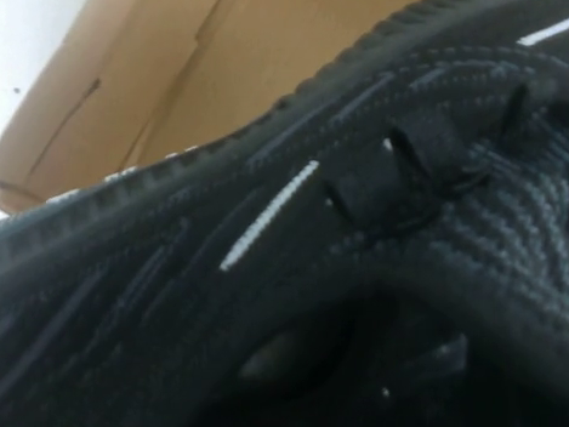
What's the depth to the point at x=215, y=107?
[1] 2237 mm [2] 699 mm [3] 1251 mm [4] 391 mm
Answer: [4] 391 mm
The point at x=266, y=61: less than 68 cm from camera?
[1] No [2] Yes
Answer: [2] Yes
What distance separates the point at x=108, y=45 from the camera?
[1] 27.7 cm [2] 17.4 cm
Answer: [1] 27.7 cm
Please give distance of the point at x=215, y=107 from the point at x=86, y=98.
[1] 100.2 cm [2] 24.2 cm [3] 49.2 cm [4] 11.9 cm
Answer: [4] 11.9 cm
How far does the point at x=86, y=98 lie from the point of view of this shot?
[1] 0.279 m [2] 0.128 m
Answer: [1] 0.279 m
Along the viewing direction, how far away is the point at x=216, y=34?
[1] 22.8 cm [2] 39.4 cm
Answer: [2] 39.4 cm
